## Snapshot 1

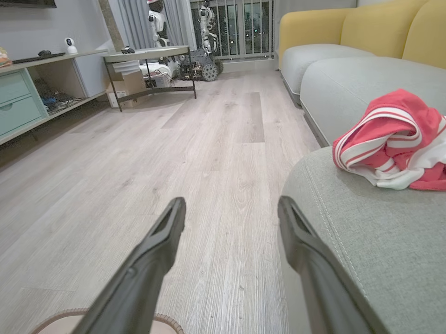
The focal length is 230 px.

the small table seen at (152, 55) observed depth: 2.1 m
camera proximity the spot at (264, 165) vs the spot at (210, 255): the spot at (210, 255)
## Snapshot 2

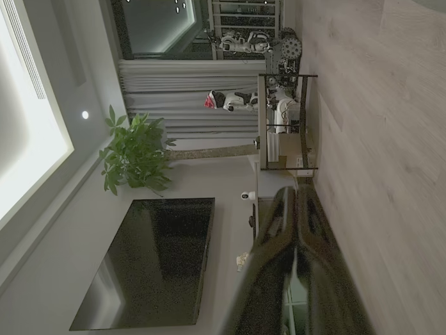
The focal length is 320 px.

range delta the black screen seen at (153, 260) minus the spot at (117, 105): -1.5 m
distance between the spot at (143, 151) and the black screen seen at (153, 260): 1.6 m
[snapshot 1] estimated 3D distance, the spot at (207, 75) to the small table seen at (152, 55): 1.2 m
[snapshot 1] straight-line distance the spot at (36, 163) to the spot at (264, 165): 1.4 m
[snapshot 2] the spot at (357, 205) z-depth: 1.5 m
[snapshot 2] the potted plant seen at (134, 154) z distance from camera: 4.0 m
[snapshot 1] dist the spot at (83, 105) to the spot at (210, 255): 2.6 m
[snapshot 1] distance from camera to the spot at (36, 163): 1.4 m
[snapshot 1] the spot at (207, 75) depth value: 3.1 m
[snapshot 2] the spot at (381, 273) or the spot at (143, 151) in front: the spot at (381, 273)
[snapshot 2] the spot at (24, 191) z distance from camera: 3.4 m
